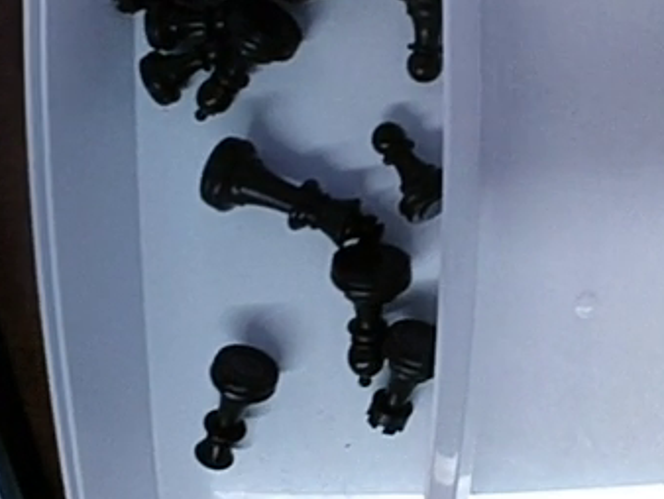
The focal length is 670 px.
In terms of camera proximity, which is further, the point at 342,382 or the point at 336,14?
the point at 342,382

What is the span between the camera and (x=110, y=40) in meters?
0.175

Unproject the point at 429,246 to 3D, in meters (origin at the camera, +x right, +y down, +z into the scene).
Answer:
(0.024, -0.001, 0.161)

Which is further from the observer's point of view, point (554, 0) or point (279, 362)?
point (279, 362)

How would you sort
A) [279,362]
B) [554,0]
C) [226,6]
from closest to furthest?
[554,0], [226,6], [279,362]

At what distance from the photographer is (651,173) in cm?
13.9

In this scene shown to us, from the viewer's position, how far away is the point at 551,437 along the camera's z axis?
0.160 metres

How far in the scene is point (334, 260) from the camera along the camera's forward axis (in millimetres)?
158

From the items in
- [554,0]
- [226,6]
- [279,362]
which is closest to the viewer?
[554,0]

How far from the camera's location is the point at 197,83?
0.584 feet

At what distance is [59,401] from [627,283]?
0.494 feet

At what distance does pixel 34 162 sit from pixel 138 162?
0.038 m

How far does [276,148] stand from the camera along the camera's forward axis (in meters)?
0.172

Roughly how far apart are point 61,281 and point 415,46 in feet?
0.356

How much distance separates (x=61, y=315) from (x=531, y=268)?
0.397 feet

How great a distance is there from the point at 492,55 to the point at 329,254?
0.211ft

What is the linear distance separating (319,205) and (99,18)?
0.267ft

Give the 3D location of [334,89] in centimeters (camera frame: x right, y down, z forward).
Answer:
(0.1, -4.0, 16.2)

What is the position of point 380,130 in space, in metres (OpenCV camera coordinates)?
(0.011, -0.028, 0.155)

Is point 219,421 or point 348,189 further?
point 219,421

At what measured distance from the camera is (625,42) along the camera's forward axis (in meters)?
0.136

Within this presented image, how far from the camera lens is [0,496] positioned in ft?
0.777

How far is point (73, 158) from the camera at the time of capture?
167 mm
